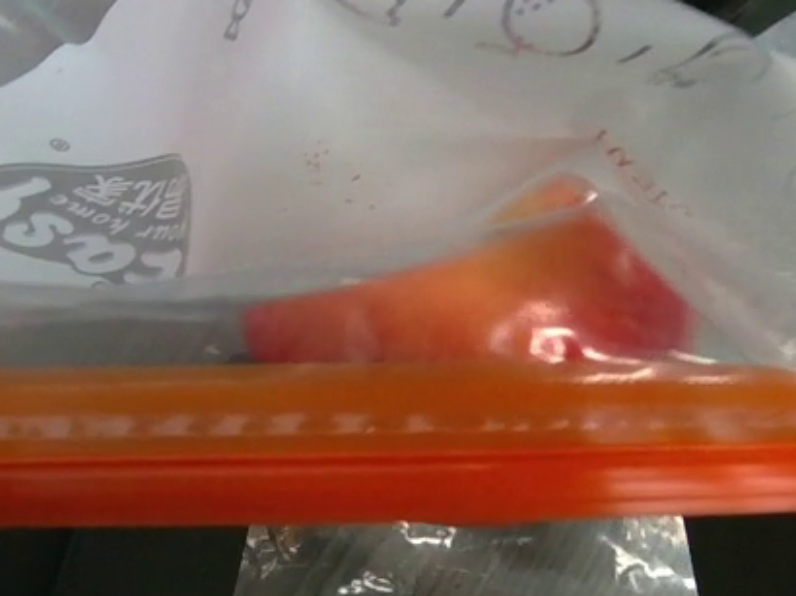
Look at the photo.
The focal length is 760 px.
Operator: Tell me the gap between the fingertips and the orange zip strip seen at (527, 459).
1. 8.5 cm 2. 18.4 cm
Robot: 1
